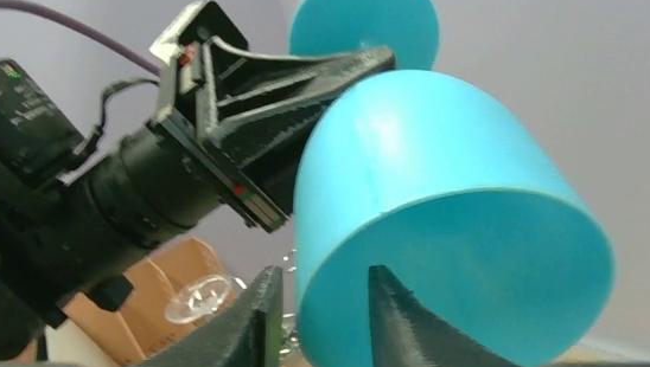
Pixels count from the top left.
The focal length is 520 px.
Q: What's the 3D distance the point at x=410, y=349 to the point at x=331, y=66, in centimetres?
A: 16.8 centimetres
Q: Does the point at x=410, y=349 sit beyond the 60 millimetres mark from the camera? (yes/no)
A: Yes
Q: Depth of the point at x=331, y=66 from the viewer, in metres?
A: 0.231 metres
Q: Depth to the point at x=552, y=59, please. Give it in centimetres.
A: 62.7 centimetres
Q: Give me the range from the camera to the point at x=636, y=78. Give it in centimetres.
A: 56.5 centimetres
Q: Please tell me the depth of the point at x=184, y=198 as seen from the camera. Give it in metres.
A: 0.255 metres
